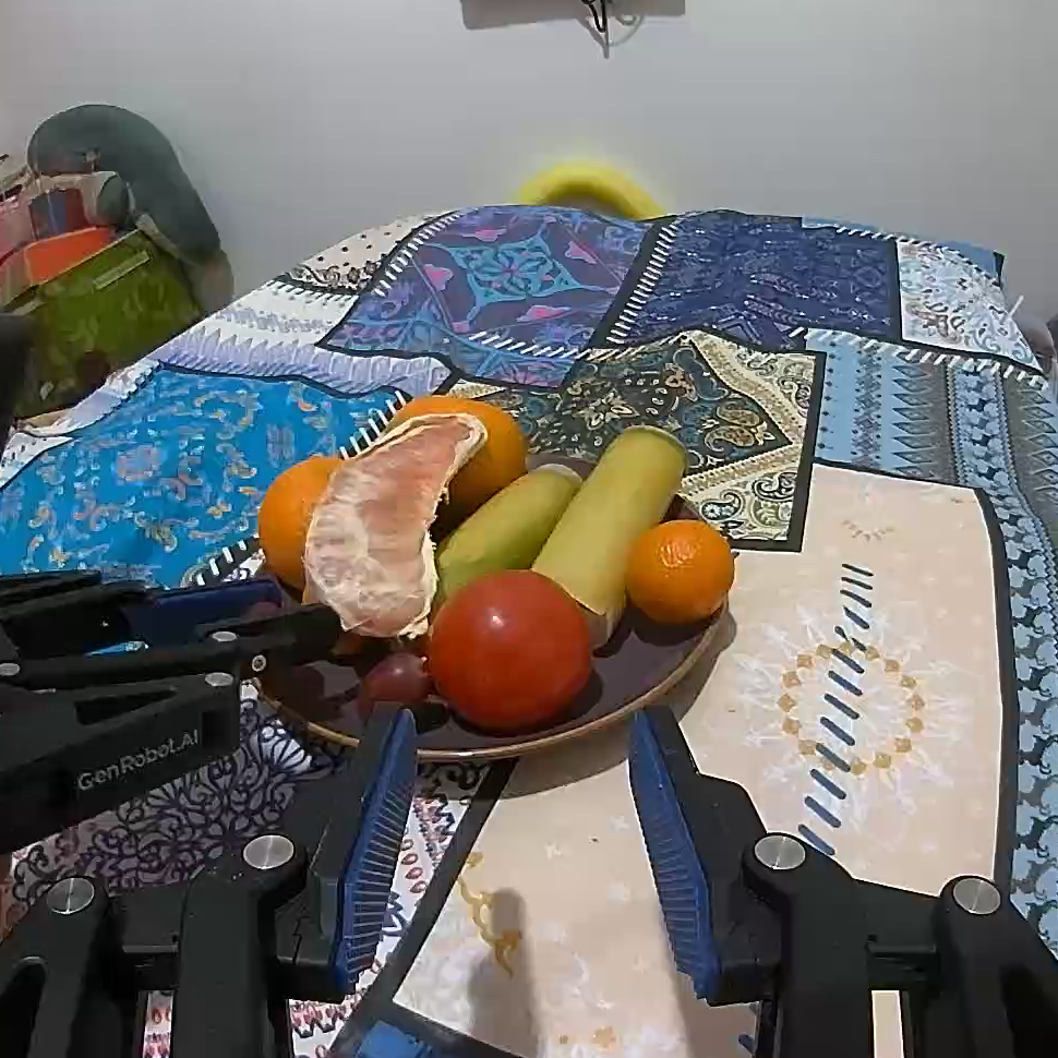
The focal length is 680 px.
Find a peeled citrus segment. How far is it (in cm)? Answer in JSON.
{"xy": [370, 551], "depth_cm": 21.9}
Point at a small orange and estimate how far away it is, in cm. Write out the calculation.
Location: (678, 565)
Edge pixels: (627, 571), (733, 571)
Apparent size = 733 - 627 = 106 px
Actual size ≈ 3.6 cm
Depth = focal length × actual size / apparent size = 680 × 3.6 / 106 = 23.1 cm
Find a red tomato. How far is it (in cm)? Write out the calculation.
Location: (509, 649)
Edge pixels: (444, 697), (577, 605)
Apparent size = √((577 - 444)² + (697 - 605)²) = 162 px
Actual size ≈ 4.8 cm
Depth = focal length × actual size / apparent size = 680 × 4.8 / 162 = 20.1 cm
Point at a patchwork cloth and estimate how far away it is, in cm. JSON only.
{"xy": [933, 694], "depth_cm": 20.7}
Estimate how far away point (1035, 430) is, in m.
0.315
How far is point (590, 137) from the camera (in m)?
1.098
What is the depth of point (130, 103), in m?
1.169
